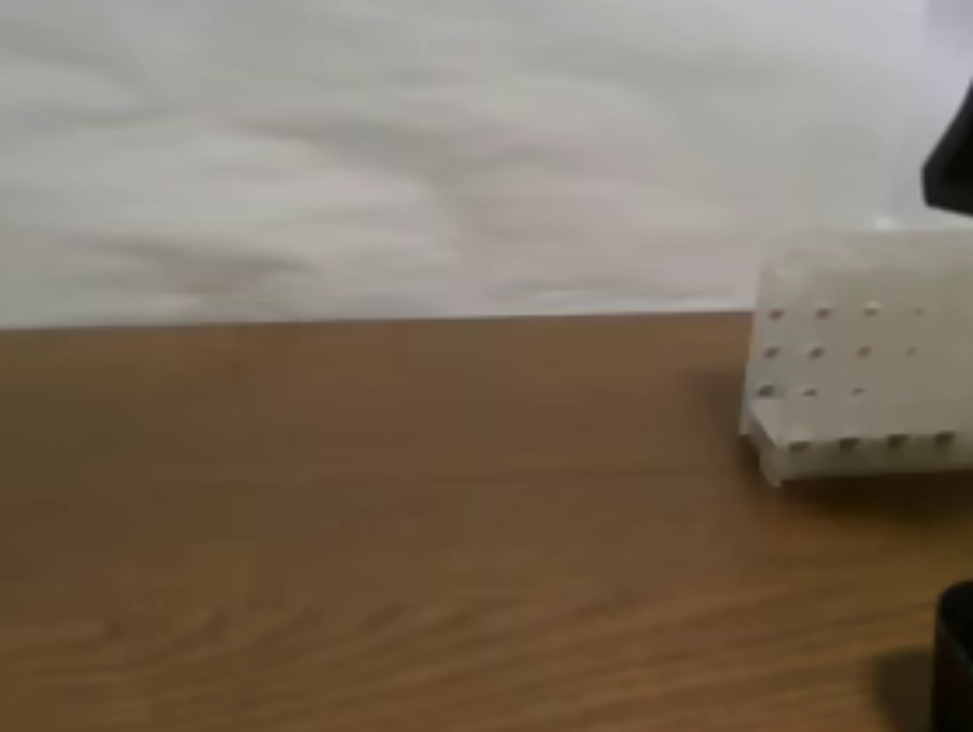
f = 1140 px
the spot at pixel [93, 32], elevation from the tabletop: 0.155 m
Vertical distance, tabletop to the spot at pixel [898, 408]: 0.034 m
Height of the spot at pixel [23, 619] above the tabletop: 0.000 m
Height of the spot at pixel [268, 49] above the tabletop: 0.147 m
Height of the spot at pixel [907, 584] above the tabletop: 0.000 m
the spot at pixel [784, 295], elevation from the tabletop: 0.084 m
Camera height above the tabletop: 0.255 m
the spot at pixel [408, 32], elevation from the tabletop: 0.155 m
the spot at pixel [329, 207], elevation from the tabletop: 0.066 m
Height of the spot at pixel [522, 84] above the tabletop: 0.130 m
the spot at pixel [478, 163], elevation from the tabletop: 0.088 m
